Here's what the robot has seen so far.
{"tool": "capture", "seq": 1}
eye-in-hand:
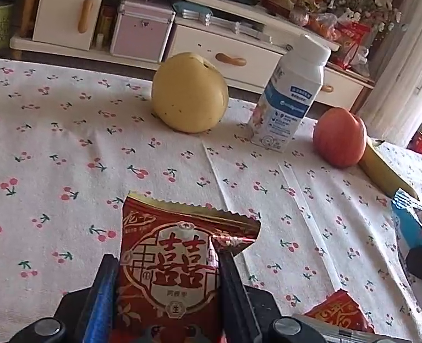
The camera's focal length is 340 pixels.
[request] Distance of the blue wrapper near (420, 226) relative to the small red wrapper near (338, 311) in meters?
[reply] 0.081
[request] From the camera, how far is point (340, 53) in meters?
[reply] 1.562
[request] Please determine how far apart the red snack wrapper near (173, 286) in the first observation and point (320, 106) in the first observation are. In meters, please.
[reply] 1.903
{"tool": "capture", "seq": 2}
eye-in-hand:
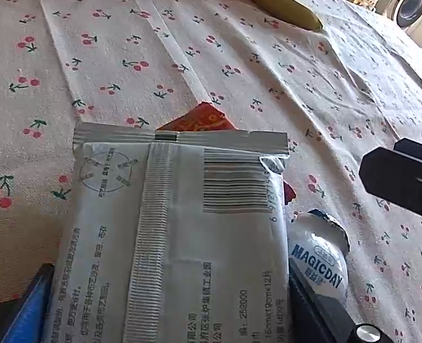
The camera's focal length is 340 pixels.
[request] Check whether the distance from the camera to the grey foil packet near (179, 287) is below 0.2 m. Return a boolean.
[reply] True
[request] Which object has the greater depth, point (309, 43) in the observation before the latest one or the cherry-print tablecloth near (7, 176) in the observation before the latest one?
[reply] point (309, 43) in the observation before the latest one
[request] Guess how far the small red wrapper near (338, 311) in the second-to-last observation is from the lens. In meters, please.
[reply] 0.210
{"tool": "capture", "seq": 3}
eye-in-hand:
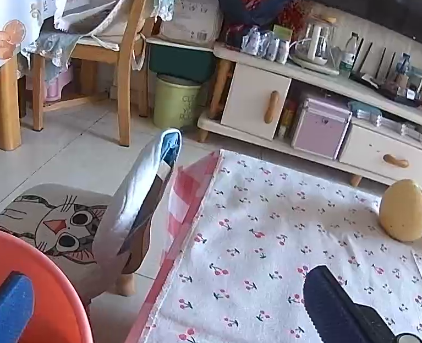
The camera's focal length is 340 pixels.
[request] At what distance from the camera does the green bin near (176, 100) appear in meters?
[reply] 1.496
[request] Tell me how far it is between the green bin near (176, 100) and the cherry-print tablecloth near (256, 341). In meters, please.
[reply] 1.350
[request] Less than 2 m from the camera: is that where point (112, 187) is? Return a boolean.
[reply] True
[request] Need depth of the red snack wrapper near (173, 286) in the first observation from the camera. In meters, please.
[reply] 0.104
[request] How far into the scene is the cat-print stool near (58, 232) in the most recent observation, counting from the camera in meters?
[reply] 0.541
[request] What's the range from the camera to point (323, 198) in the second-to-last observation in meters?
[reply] 0.215
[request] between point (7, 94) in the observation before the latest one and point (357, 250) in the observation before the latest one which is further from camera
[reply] point (357, 250) in the observation before the latest one
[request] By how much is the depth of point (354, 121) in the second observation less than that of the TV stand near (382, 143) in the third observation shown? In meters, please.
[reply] 1.075
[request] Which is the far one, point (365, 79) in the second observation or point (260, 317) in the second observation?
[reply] point (365, 79) in the second observation
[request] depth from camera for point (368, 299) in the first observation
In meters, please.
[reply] 0.262
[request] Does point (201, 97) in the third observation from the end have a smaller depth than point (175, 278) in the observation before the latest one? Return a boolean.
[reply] False
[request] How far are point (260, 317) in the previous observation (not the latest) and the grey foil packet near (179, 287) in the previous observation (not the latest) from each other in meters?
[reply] 0.027
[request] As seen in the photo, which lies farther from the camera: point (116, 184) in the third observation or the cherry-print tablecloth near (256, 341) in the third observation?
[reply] point (116, 184) in the third observation
